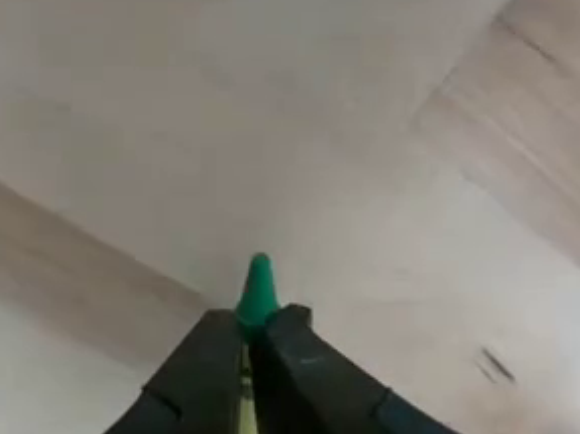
**Of the spot at [564, 69] and the spot at [342, 392], which lies nearer to the camera?**
the spot at [342, 392]

**How far away from the viewer does the green crayon at [257, 293] sit?**
0.11 m

**camera to the spot at [217, 99] distance pls**
0.11 m

**Please determine how far apart the spot at [160, 160] and the green crayon at [257, 293] are.**
0.03 m

